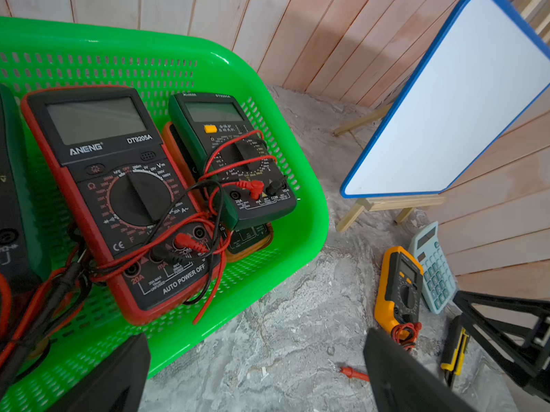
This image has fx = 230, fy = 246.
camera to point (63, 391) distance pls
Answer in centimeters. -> approximately 13.0 cm
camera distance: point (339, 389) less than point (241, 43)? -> yes
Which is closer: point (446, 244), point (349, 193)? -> point (349, 193)
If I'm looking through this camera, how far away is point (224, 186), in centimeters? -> approximately 20.1 cm
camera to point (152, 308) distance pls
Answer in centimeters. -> approximately 15.4 cm
